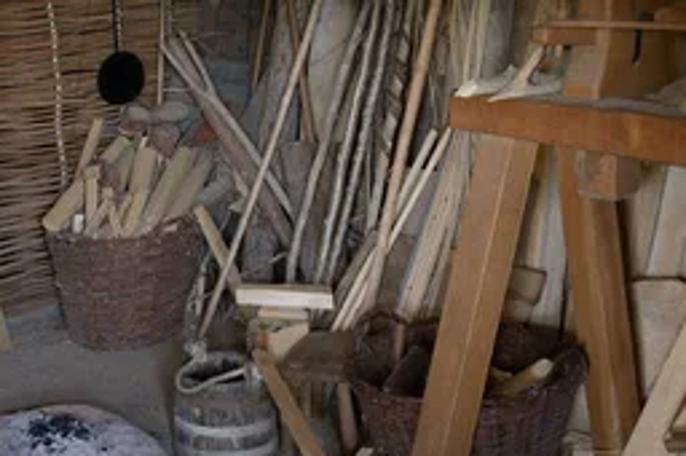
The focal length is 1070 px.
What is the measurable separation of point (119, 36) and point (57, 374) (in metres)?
1.44

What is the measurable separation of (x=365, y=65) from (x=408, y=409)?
136 cm

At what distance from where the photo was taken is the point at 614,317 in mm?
2885

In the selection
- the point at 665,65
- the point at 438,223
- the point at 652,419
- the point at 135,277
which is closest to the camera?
the point at 665,65

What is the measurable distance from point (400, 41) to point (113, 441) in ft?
5.39

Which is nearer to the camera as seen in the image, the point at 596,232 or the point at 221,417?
the point at 596,232

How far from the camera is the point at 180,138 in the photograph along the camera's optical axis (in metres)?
4.42

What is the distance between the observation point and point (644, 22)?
2.18 m

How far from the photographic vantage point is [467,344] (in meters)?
2.55

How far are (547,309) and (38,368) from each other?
194cm

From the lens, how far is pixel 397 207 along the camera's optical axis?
3.57 m

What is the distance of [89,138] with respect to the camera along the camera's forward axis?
14.3 feet

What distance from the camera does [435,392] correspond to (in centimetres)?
263

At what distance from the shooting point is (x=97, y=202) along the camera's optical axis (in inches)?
166

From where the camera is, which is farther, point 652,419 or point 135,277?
point 135,277

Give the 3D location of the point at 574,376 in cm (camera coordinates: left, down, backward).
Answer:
(-59, 38, -295)

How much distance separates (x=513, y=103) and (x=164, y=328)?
241cm

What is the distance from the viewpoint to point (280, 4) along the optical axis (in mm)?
4326

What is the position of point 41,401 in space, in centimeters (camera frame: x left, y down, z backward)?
(109, 63, -381)

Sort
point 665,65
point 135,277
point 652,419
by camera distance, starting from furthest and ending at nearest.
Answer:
point 135,277 → point 652,419 → point 665,65

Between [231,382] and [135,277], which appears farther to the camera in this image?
[135,277]

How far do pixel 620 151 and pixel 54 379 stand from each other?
2.56 m

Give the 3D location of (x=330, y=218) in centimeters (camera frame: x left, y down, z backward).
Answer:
(5, -3, -385)
